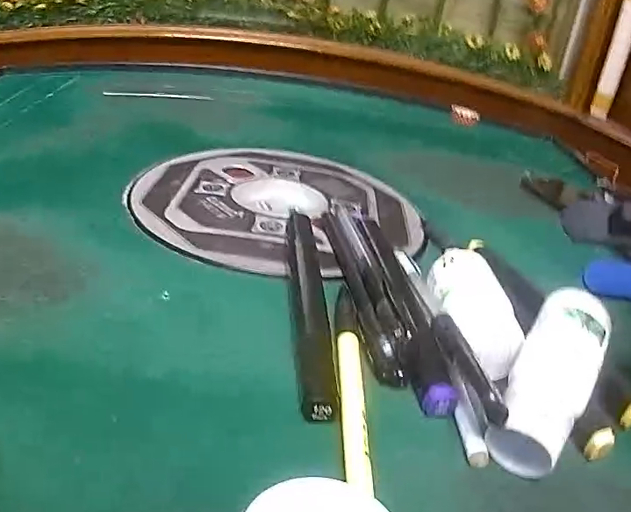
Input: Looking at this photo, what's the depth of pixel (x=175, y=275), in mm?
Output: Around 258mm.
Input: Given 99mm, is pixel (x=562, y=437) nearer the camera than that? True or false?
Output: False.
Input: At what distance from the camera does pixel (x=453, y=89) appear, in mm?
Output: Around 1328mm.
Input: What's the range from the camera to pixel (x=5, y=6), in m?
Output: Around 1.177m.
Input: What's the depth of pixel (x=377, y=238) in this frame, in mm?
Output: Around 300mm.
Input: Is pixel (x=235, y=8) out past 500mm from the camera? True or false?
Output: True.
